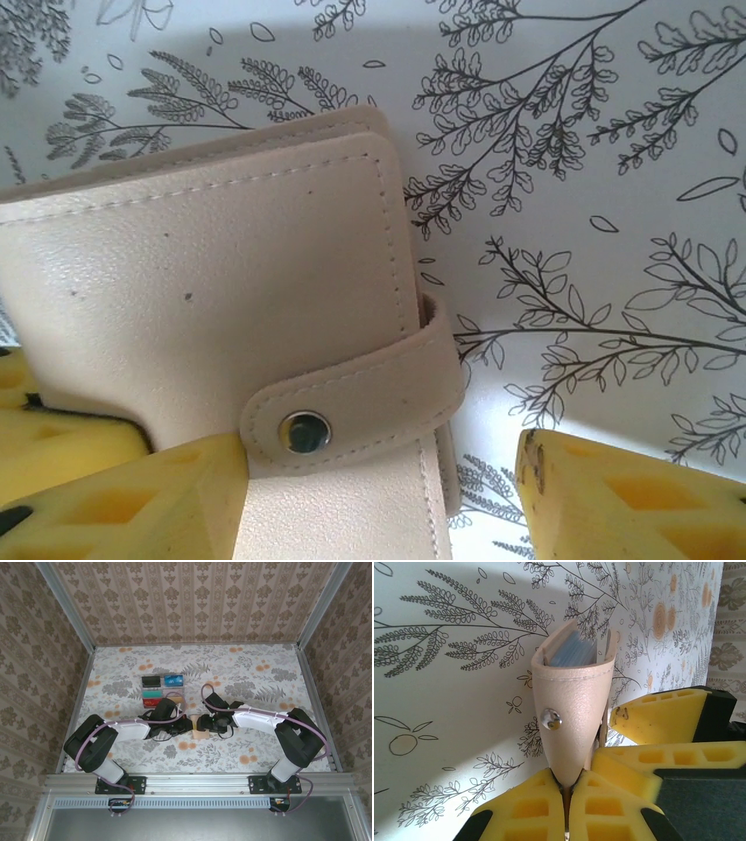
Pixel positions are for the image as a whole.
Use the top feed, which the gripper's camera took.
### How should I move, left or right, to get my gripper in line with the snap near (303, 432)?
left

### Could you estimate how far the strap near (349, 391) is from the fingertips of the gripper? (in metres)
0.017

